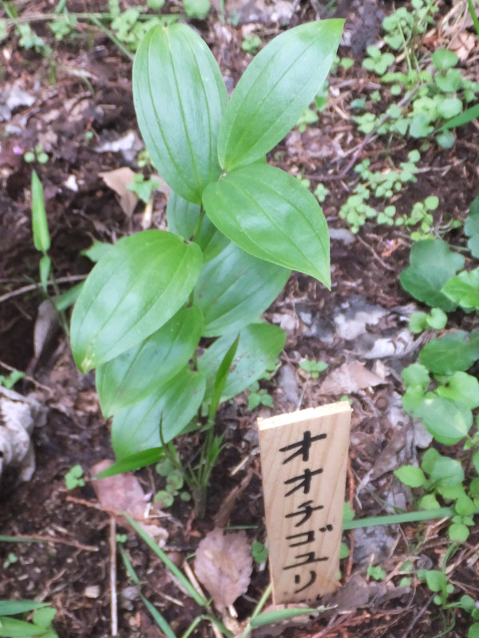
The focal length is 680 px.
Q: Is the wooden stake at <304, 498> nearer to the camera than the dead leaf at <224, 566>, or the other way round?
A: The wooden stake.
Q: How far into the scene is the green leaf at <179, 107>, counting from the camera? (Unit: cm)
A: About 33.7 cm.
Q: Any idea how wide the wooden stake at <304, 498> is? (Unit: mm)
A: About 41 mm.
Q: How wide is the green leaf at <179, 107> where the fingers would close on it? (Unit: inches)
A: About 1.8 in.
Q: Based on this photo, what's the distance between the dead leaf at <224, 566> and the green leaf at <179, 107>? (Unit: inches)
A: About 11.3 in.
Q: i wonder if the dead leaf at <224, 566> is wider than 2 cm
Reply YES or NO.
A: YES.
